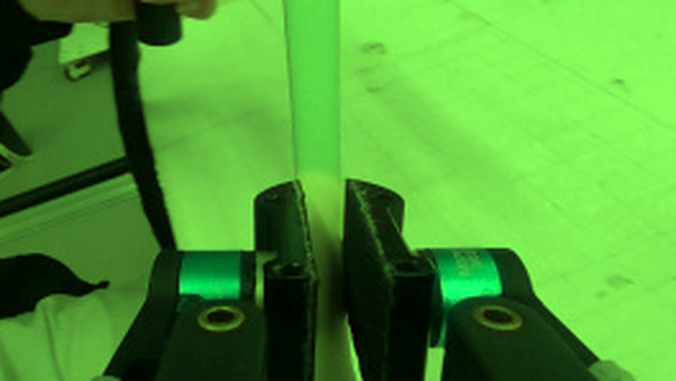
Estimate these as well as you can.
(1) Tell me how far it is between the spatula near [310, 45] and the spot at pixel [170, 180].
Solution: 9.3 inches
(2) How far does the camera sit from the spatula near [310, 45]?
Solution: 4.3 inches
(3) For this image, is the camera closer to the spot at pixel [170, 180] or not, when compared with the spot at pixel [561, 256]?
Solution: no
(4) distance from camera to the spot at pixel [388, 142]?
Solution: 12.7 inches
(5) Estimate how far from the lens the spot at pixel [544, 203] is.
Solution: 10.6 inches
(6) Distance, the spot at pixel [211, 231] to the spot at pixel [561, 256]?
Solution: 6.5 inches
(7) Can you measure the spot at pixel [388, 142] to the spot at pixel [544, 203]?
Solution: 3.6 inches
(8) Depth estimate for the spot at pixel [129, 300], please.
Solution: 14.5 inches
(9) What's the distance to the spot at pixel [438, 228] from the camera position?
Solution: 10.5 inches
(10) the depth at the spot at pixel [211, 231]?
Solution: 11.3 inches
